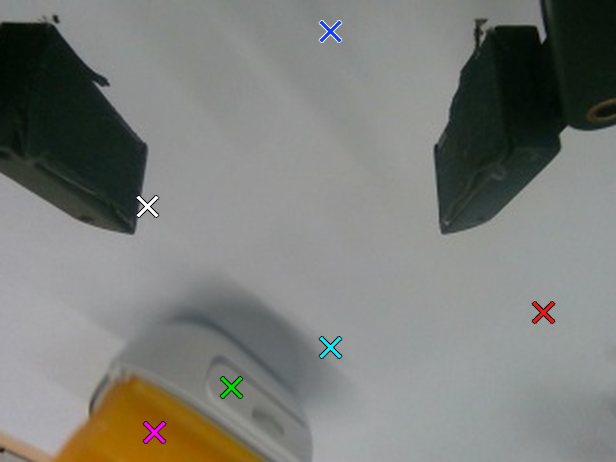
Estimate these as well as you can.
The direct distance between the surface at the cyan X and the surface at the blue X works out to 18 cm.
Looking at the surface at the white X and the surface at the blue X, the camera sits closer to the surface at the blue X.
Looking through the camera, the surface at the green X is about 21 cm away.
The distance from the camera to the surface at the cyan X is 26 cm.
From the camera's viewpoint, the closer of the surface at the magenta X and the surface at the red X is the surface at the magenta X.
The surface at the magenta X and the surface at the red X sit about 22 cm from each other.
